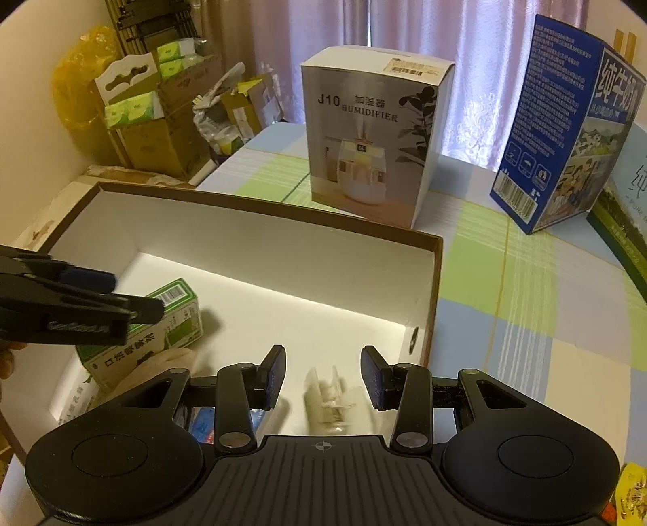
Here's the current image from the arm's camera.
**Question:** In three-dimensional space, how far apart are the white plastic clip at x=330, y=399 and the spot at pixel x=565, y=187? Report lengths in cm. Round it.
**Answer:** 37 cm

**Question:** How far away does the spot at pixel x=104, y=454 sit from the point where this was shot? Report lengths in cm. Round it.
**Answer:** 4 cm

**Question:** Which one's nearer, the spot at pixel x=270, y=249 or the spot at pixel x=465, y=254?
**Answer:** the spot at pixel x=270, y=249

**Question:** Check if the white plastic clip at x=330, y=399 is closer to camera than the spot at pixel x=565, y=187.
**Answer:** yes

